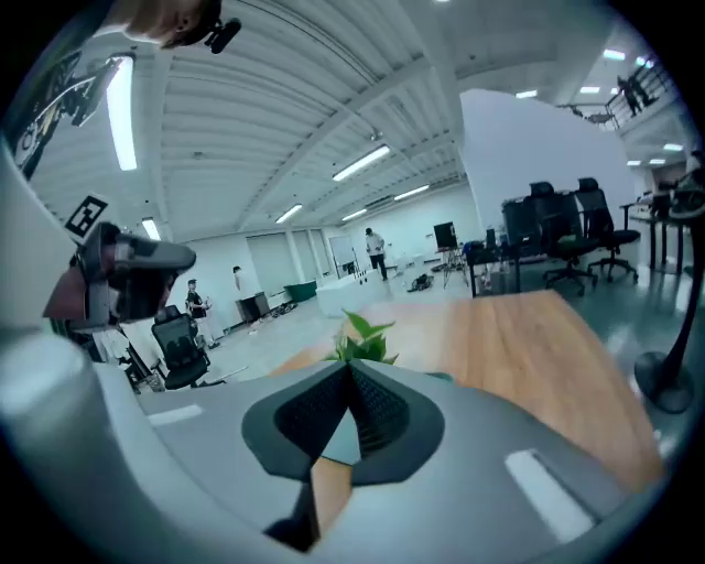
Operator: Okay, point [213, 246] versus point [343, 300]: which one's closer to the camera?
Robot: point [343, 300]
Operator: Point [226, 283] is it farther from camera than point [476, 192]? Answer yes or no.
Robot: yes
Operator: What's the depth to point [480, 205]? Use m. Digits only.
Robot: 2.29
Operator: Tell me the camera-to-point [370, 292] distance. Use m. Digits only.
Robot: 3.92
